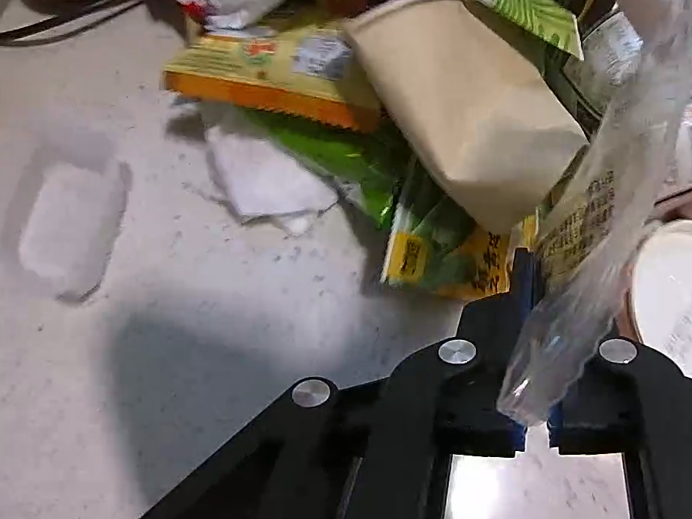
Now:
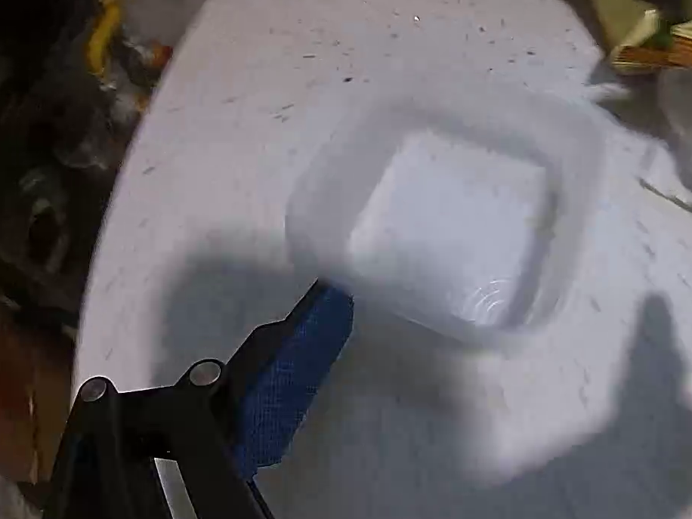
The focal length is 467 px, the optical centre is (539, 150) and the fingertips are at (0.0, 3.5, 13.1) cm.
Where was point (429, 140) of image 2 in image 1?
[59, 173]
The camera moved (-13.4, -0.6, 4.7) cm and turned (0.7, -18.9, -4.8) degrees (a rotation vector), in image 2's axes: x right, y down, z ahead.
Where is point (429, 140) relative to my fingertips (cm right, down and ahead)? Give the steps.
Match in image 1: (59, 173)
Lens distortion: too large to triangulate
Depth ≈ 15.4 cm
Right of the camera = (x - centre x) * depth / focal length = (429 - 539) * 15.4 / 467 = -3.6 cm
Down from the camera = (y - centre y) * depth / focal length = (140 - 150) * 15.4 / 467 = -0.3 cm
Offset = (right, down, depth) - fingertips = (-3.6, -0.3, 15.4) - (0.0, 3.5, 13.1) = (-3.6, -3.8, 2.3) cm
Would closing now pinch that exact spot? no
